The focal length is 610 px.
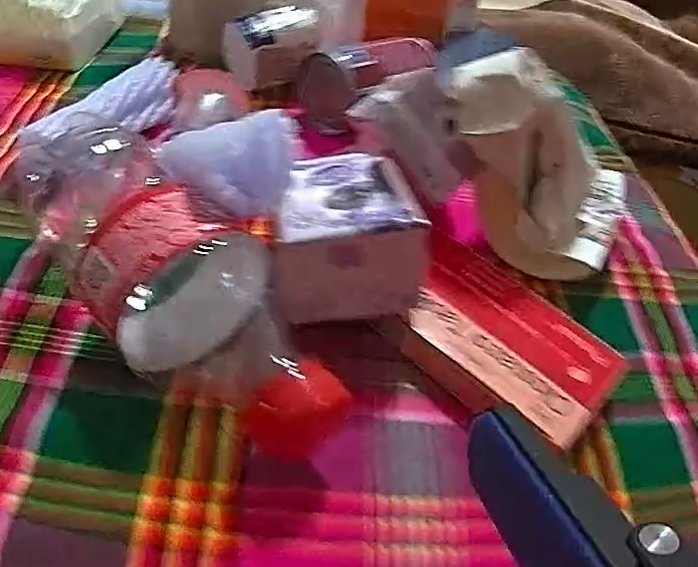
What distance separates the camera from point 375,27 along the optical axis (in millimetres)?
424

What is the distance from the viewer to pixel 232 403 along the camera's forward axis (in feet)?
0.622

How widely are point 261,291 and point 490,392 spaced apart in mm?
87

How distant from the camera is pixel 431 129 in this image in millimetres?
250

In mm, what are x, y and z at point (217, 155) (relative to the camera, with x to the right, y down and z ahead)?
(-41, -41, 189)

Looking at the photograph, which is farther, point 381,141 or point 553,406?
point 381,141

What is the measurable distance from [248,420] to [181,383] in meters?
0.043

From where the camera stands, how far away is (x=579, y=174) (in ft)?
0.902

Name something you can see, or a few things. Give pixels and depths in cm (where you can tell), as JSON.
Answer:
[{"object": "tissue pack", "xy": [19, 3], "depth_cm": 33.1}, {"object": "small pink box", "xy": [352, 247], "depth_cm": 20.4}, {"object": "flat red carton", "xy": [512, 357], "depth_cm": 22.2}, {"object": "red cap", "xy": [298, 412], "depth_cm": 16.4}, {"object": "crumpled white wrapper", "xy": [537, 172], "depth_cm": 26.2}, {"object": "crushed clear bottle", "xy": [168, 262]}]

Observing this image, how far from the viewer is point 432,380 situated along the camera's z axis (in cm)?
22.9

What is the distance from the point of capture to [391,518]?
0.599 ft

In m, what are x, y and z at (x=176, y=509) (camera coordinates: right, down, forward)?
(-0.048, 0.068, 0.169)

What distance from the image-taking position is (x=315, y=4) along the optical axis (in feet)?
1.199

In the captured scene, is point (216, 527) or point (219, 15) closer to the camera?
point (216, 527)

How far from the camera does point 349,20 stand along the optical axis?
42.4 cm

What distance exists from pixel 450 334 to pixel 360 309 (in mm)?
36

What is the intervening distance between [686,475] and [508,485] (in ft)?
0.536

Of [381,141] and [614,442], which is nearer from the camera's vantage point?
[614,442]
